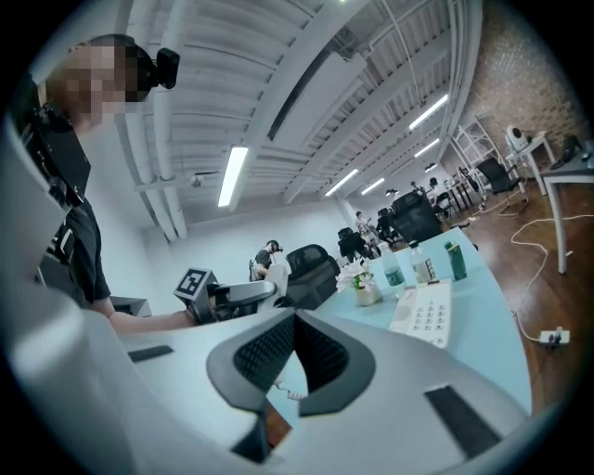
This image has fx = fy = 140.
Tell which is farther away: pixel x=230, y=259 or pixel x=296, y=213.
pixel x=296, y=213

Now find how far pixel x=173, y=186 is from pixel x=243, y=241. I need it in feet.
6.0 feet

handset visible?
yes

